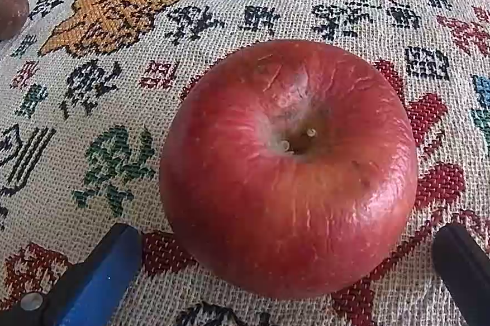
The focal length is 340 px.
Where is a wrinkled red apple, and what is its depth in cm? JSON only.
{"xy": [288, 163], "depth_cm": 7.2}
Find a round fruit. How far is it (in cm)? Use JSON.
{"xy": [2, 14], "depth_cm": 15.6}
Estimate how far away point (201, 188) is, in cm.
7.0
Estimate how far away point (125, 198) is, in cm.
11.8
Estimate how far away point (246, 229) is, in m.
0.067
